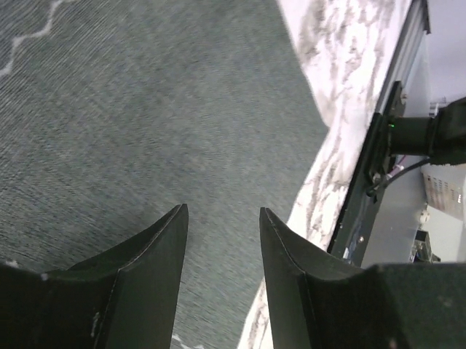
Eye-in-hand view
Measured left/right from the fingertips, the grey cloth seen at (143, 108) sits 4 centimetres to the left.
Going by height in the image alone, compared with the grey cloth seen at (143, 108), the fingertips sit lower.
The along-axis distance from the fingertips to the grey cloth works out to 5 centimetres.
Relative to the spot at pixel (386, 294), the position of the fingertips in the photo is higher.
